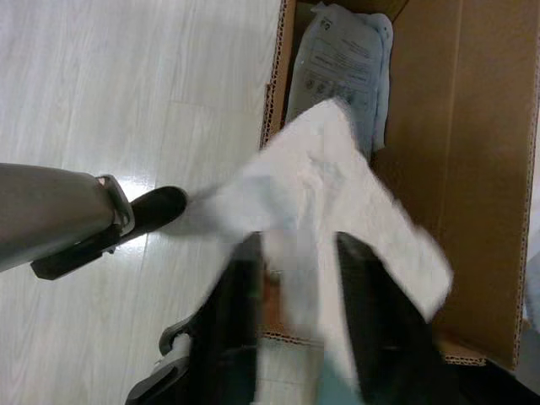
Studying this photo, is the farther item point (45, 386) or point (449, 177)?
point (45, 386)

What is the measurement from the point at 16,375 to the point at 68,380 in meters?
0.091

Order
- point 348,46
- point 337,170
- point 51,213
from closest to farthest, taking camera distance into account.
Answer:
point 337,170
point 51,213
point 348,46

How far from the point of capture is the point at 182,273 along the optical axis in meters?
0.626

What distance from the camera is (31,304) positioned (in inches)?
24.44

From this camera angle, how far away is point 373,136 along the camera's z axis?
0.557m

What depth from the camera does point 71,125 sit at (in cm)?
62.0

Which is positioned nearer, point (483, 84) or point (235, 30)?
point (483, 84)

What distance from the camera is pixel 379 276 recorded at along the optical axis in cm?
8.8

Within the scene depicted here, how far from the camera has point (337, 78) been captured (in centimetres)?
52.8

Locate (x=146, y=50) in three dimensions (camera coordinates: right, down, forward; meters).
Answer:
(-0.226, -0.277, 0.632)

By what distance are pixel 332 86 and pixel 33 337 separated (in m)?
0.675

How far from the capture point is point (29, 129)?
0.617m

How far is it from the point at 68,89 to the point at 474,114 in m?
0.644

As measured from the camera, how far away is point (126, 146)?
62.4 cm

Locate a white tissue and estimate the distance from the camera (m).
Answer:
(337, 193), 0.174 m

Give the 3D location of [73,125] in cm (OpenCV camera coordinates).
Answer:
(-35.3, -13.6, 62.0)

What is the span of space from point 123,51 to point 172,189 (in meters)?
0.275
